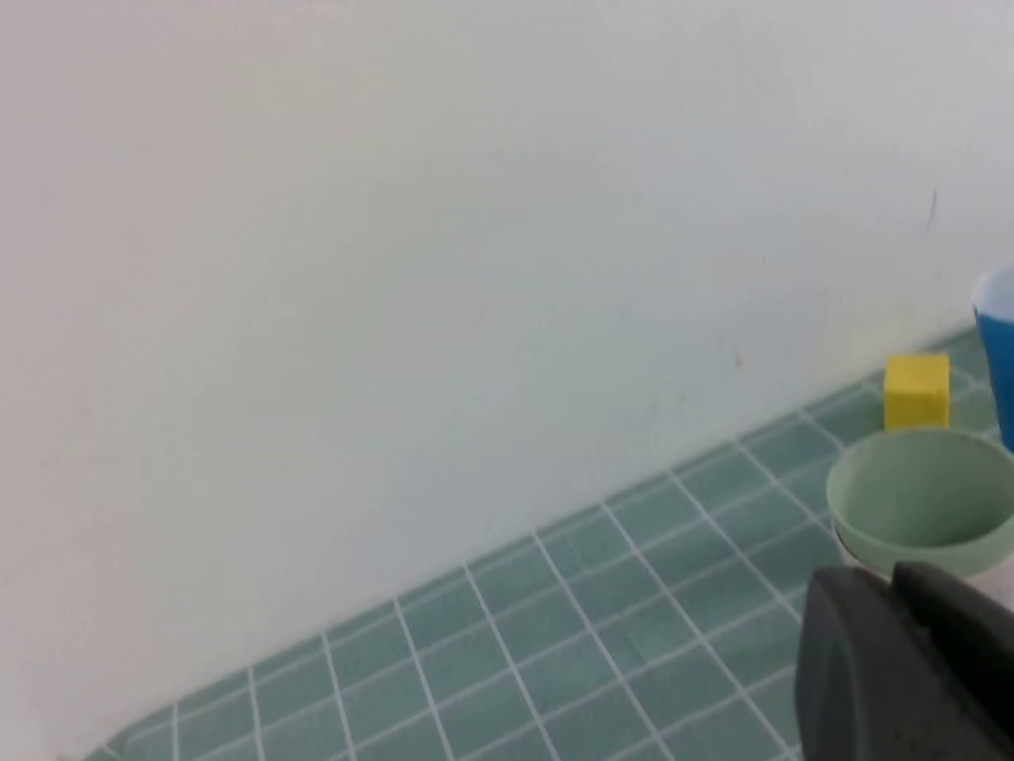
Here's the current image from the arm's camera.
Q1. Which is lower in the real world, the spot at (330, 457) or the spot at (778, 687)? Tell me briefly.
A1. Of the spot at (330, 457) and the spot at (778, 687), the spot at (778, 687) is lower.

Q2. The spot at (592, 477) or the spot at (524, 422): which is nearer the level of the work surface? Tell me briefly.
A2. Of the spot at (592, 477) and the spot at (524, 422), the spot at (592, 477) is lower.

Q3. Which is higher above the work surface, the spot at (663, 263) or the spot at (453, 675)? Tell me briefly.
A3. The one that's higher is the spot at (663, 263).

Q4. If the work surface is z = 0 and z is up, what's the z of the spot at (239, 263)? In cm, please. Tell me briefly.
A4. Relative to the work surface, the height of the spot at (239, 263) is 24.7 cm.

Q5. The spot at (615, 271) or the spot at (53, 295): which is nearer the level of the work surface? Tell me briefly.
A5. Of the spot at (615, 271) and the spot at (53, 295), the spot at (615, 271) is lower.

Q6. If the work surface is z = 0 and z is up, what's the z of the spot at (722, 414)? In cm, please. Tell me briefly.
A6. Relative to the work surface, the height of the spot at (722, 414) is 2.0 cm.

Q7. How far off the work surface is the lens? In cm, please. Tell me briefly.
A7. The camera is 40.6 cm above the work surface.

